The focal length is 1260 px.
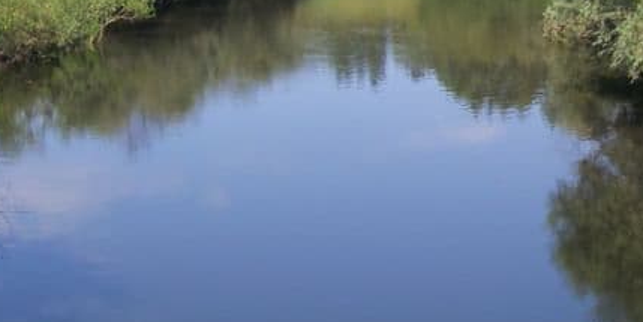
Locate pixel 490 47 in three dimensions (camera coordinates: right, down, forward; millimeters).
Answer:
(4414, -2971, 32808)

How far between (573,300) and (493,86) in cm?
1292

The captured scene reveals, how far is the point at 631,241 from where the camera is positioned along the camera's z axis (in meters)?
17.4

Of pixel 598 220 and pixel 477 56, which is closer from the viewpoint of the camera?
pixel 598 220

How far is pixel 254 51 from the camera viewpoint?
32357 millimetres

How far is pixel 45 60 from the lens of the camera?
2991cm

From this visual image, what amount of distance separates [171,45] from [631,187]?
16.2 metres

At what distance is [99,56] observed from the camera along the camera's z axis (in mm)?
30938

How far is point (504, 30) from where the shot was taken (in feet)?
117

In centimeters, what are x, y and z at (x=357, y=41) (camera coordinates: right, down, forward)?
(97, -323, 3389)

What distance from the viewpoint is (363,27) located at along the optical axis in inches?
1436

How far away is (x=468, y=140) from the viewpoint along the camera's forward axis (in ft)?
75.3

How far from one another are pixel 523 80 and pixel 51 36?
1128 cm

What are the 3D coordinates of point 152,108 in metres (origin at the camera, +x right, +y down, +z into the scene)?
(-3.46, -1.07, 25.62)

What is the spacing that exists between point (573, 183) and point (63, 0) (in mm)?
15868

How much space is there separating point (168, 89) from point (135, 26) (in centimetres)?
853

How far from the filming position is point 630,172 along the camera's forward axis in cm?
2060

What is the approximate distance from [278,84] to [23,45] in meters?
6.11

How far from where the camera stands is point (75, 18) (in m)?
31.1

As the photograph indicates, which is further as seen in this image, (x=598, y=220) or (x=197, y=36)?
(x=197, y=36)
